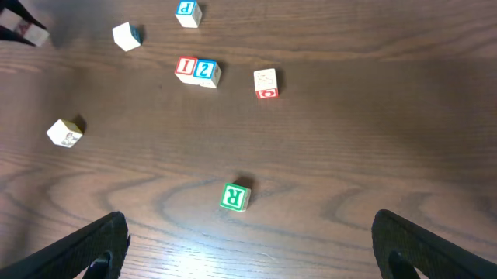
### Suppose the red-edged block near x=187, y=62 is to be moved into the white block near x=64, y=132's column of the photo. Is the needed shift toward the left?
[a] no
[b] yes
[b]

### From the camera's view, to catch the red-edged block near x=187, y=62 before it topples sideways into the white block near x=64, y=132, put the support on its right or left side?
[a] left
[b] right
[a]

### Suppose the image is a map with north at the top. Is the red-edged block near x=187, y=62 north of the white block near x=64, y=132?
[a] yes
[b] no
[a]

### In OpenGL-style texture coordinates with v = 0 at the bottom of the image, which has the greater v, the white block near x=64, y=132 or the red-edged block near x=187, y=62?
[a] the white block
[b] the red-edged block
[b]

